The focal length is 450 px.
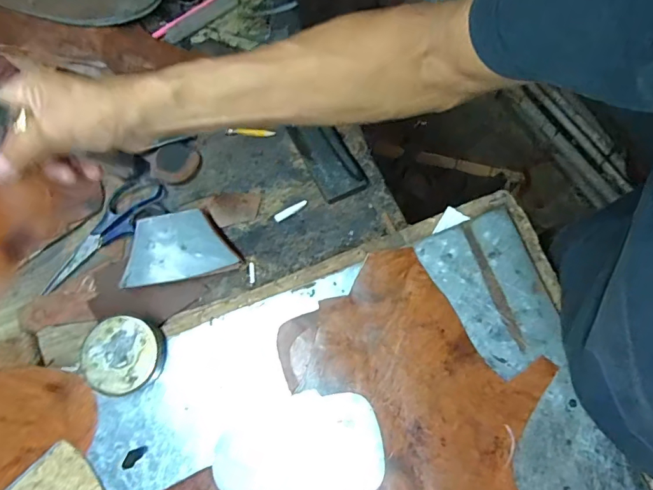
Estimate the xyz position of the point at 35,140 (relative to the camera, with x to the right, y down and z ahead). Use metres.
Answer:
(-0.213, -0.076, 0.326)

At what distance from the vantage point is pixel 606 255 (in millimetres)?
406

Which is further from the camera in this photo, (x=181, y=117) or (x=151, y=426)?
(x=151, y=426)

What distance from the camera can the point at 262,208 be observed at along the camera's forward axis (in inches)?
20.86

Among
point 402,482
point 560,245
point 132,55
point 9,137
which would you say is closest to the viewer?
point 9,137

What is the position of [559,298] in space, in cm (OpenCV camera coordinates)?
(24.0, 5.5, 46.1)

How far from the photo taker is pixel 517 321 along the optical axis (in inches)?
17.77

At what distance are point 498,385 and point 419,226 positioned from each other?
179 mm

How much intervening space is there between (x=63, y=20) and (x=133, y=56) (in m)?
0.104

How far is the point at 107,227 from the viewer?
20.53 inches

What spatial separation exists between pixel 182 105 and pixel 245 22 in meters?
0.363

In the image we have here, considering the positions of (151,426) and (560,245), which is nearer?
(151,426)

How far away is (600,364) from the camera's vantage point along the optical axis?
371mm

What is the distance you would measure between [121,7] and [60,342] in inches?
17.57

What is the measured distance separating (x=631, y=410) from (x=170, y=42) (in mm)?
676

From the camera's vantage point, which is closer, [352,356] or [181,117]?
[181,117]

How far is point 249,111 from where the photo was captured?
1.158 feet

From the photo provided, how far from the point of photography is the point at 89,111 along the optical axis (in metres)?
0.320

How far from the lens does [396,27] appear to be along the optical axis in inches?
12.76

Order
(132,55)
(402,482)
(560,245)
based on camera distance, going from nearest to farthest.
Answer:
(402,482) → (560,245) → (132,55)

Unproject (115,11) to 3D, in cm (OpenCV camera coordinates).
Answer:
(-28.8, -31.9, 60.9)

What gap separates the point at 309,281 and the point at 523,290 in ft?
0.722

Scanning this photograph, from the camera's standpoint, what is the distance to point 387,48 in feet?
1.078
